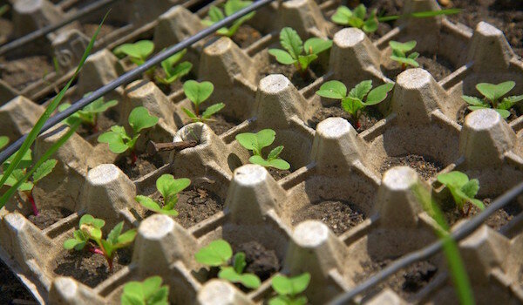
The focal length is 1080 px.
[request] What's the minimum gripper opening that fits around the small twig near [169, 146] in centimetres? Return JSON.
[reply] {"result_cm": 0.4}
[request] What's the biggest dimension of the green seedling leaf near [240, 278] in centimetres? Return JSON.
[reply] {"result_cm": 2.2}
[request] how far is it the young sprout near [355, 96] to the green seedling leaf near [240, 278]
Answer in centimetres. Return JSON.
[reply] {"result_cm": 14.5}
